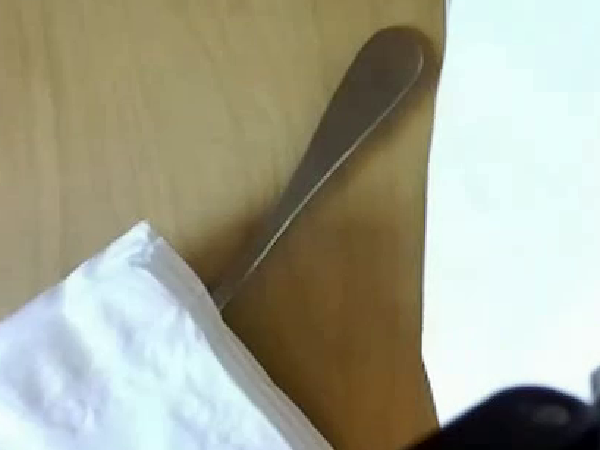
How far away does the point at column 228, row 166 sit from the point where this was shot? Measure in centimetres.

Approximately 44.3 centimetres.

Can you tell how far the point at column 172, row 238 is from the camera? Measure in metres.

Approximately 0.452 metres.

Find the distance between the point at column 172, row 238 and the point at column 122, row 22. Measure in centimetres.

Approximately 8.8 centimetres.

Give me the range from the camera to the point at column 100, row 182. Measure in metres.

Approximately 0.458 metres.

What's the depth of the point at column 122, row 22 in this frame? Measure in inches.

Approximately 17.7 inches.

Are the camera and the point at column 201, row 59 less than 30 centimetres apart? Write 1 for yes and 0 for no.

0

